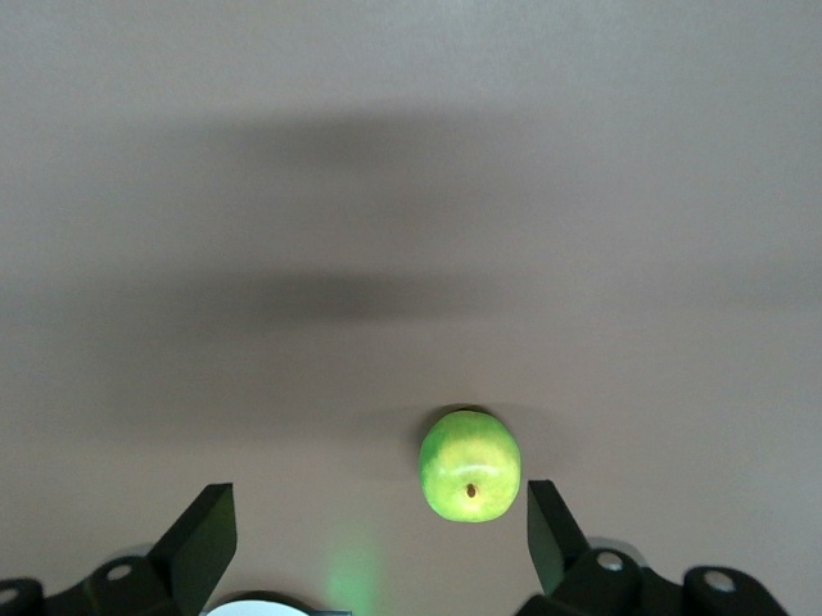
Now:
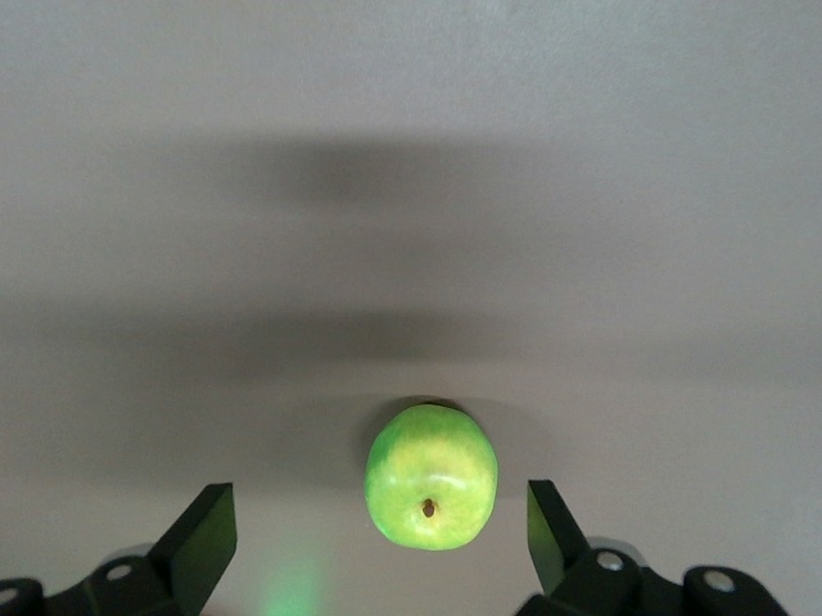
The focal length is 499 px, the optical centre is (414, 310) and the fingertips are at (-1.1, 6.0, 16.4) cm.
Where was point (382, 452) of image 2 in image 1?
[432, 451]
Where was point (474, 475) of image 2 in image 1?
[504, 463]
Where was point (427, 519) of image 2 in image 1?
[470, 498]
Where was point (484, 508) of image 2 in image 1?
[513, 488]
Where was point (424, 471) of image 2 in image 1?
[466, 463]
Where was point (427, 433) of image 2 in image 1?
[465, 434]
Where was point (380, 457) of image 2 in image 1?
[432, 455]
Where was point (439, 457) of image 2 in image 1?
[477, 452]
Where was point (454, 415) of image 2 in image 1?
[484, 418]
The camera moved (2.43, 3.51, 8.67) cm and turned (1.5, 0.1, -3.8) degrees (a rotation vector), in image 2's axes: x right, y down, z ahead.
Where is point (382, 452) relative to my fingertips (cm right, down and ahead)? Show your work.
Same point in image 1: (432, 451)
Lens distortion: small
Without the rotation = (432, 451) rotated by (-1.5, -0.1, 3.8) degrees = (421, 466)
Shift in x = 421 - 382 = 39 px
Pixels from centre = 421 - 414 = 7 px
Depth = (focal length · move right - pixels from centre · move ahead) / shift = (499 · 2.43 - 7 · 8.67) / 39 = (1212.57 - 60.69) / 39 = 1151.88 / 39 = 29.5 cm
Right of the camera = (x - centre x) · depth / focal length = (382 - 414) · 29.5 / 499 = -1.9 cm
Down from the camera = (y - centre y) · depth / focal length = (452 - 310) · 29.5 / 499 = 8.4 cm
From the fingertips = (right, down, depth) - fingertips = (-1.9, 8.4, 29.5) - (-1.1, 6.0, 16.4) = (-0.8, 2.4, 13.1) cm
Is that point where the fingertips would close? no
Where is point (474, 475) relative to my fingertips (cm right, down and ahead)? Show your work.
Same point in image 1: (504, 463)
Lens distortion: small
Without the rotation = (504, 463) rotated by (-1.5, -0.1, 3.8) degrees = (493, 483)
Shift in x = 493 - 474 = 19 px
Pixels from centre = 493 - 414 = 79 px
Depth = (focal length · move right - pixels from centre · move ahead) / shift = (499 · 2.43 - 79 · 8.67) / 19 = (1212.57 - 684.93) / 19 = 527.64 / 19 = 27.8 cm
Right of the camera = (x - centre x) · depth / focal length = (474 - 414) · 27.8 / 499 = 3.3 cm
Down from the camera = (y - centre y) · depth / focal length = (475 - 310) · 27.8 / 499 = 9.2 cm
From the fingertips = (right, down, depth) - fingertips = (3.3, 9.2, 27.8) - (-1.1, 6.0, 16.4) = (4.4, 3.2, 11.4) cm
Is that point where the fingertips would close? no
